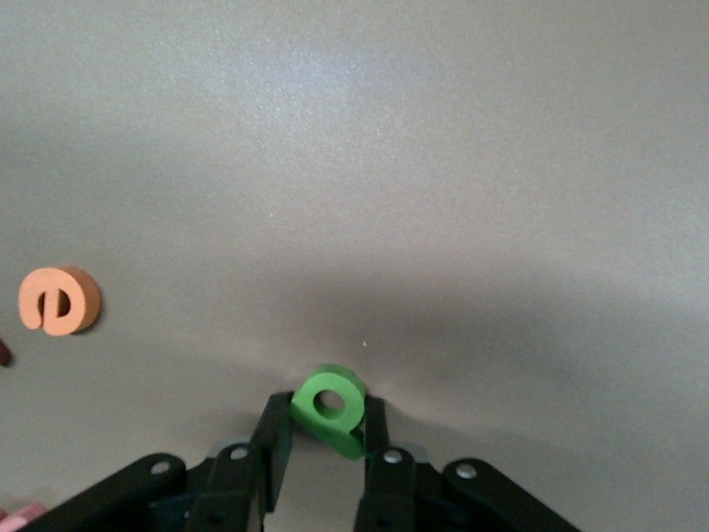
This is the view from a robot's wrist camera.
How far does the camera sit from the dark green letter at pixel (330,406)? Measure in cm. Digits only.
15.7
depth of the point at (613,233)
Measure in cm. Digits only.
14.3
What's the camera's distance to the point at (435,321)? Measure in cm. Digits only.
15.1
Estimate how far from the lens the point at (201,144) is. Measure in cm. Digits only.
14.9
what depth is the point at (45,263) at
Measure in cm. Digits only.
15.9
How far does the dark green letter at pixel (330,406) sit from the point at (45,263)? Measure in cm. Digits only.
11.9
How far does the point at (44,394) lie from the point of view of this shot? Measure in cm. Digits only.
16.6
